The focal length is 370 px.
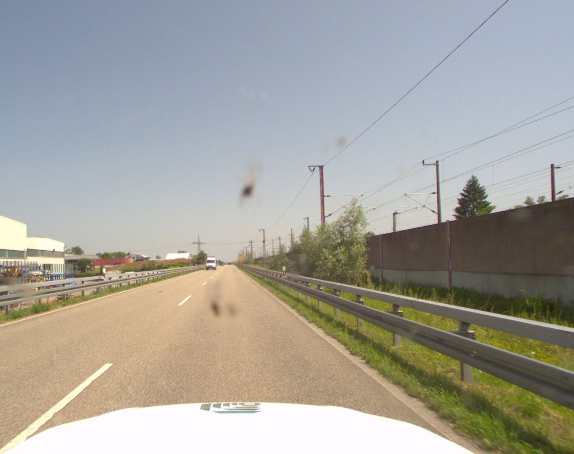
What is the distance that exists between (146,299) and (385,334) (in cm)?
1040

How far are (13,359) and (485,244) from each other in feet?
52.4

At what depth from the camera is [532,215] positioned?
13663 millimetres

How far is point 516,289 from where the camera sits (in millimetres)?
14168

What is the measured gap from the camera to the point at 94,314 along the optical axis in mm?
9979

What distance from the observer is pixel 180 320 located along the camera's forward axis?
30.4 ft

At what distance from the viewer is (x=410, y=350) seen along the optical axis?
21.6 ft

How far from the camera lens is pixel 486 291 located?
15.6 metres

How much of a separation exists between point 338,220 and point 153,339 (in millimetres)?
15413

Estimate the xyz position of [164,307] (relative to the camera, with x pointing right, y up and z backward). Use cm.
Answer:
(-420, -268, -1187)

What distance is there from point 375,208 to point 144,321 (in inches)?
1373

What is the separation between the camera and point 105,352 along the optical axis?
568 centimetres

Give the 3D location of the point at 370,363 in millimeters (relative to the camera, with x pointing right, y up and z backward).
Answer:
(1156, -1957, -5477)

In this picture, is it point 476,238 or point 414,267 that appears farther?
point 414,267

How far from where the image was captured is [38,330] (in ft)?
24.1

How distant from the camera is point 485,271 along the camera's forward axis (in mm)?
15744

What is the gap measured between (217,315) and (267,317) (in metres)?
1.44

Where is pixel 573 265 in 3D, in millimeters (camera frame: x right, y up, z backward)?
(8033, -1155, -12143)

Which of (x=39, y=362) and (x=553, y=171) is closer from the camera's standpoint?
(x=39, y=362)

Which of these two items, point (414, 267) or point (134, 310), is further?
point (414, 267)

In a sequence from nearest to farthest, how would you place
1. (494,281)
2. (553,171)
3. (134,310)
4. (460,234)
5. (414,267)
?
(134,310) < (494,281) < (460,234) < (414,267) < (553,171)

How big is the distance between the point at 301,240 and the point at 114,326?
71.9 ft

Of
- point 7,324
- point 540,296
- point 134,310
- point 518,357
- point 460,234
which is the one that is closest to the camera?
point 518,357
